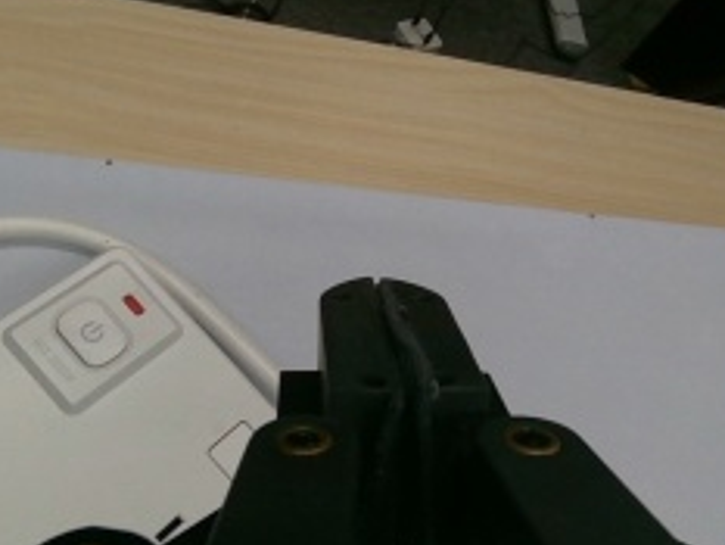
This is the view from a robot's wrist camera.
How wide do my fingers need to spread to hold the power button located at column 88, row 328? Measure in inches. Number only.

0.7

